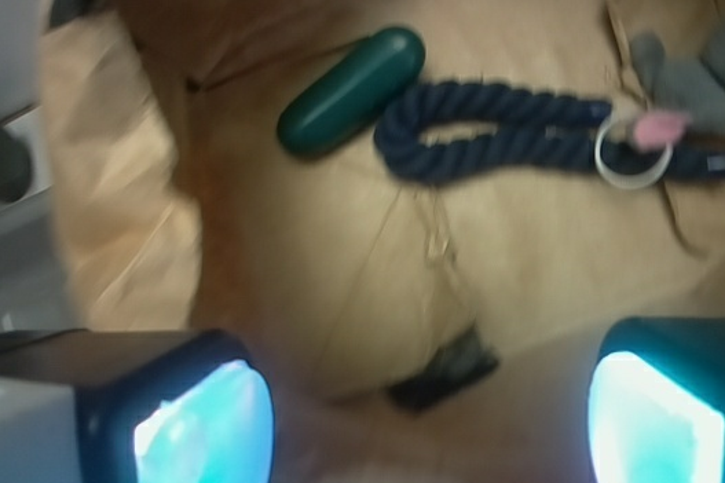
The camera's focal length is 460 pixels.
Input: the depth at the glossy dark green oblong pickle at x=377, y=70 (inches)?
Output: 7 in.
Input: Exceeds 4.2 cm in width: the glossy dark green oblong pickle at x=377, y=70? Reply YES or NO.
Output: NO.
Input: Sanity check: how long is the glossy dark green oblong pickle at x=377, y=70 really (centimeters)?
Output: 7 cm.
